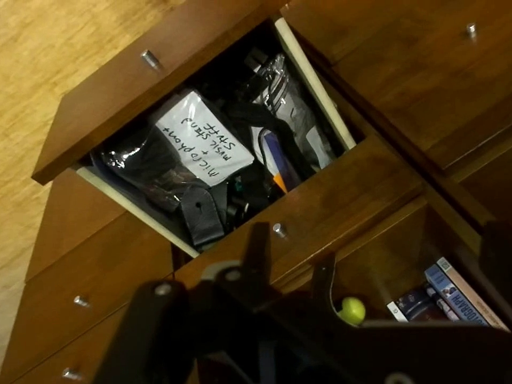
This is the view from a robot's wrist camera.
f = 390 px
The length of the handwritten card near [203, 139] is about 0.116 metres.
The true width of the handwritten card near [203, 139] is 0.075 metres.
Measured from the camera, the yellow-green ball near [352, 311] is 0.513 metres away.
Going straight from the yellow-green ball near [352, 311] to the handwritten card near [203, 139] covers 0.295 metres.
